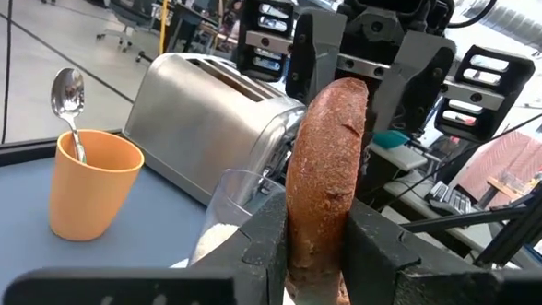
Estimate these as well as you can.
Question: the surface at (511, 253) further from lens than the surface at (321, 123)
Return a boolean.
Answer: true

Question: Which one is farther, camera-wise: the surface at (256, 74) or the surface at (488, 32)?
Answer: the surface at (488, 32)

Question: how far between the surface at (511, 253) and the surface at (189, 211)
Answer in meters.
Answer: about 0.676m

